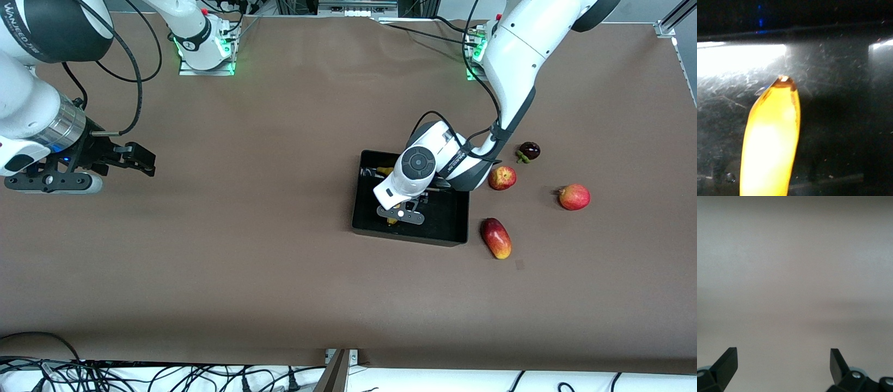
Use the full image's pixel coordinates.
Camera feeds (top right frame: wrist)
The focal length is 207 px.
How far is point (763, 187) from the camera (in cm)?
13.5
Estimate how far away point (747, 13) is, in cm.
11.7
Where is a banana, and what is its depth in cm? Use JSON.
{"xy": [768, 172], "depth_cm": 13.2}
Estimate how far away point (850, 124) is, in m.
0.16
